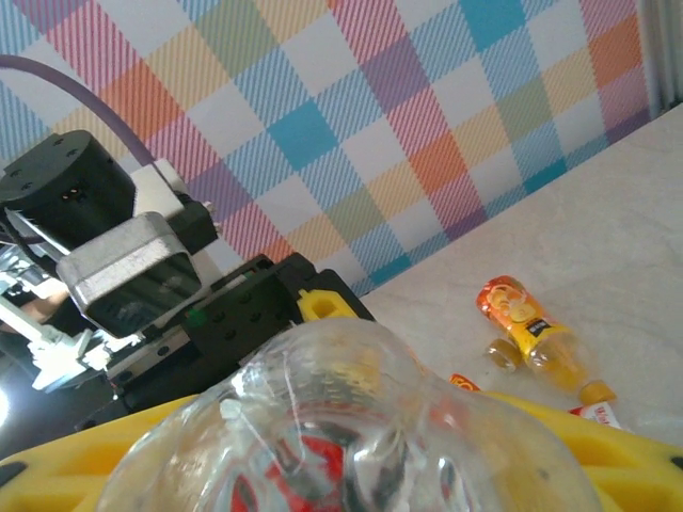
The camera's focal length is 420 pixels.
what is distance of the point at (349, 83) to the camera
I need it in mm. ~652 millimetres
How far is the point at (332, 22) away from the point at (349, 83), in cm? ~8.8 centimetres
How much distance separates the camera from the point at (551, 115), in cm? ~74.4 centimetres
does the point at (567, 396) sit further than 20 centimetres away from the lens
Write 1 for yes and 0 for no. 1
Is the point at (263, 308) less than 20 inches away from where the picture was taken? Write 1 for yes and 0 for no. 1
